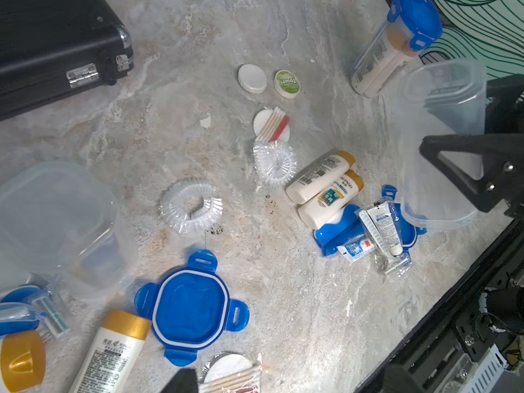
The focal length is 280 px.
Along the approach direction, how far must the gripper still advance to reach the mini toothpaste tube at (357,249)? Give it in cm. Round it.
roughly 30 cm

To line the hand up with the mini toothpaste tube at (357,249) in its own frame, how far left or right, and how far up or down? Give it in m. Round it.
right 0.10 m and down 0.15 m

